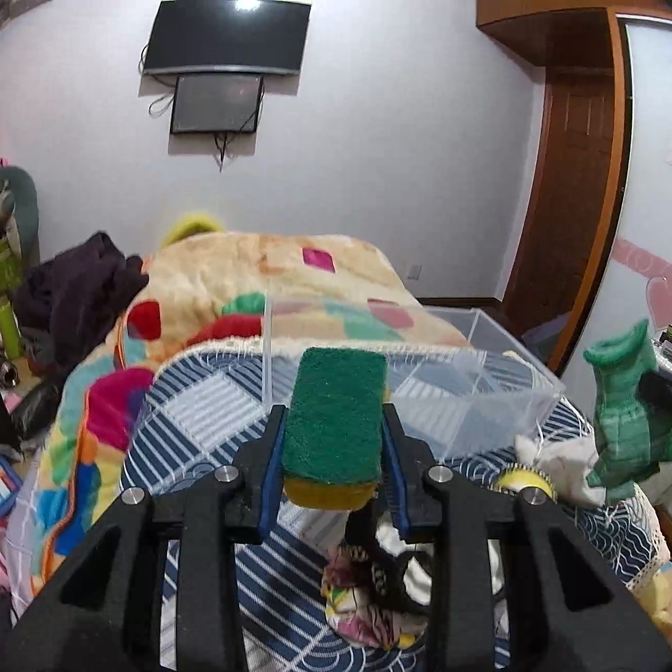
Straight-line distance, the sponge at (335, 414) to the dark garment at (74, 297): 68.9 cm.
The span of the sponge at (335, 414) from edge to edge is 3.2 cm.
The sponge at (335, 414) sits 10.7 cm from the camera.
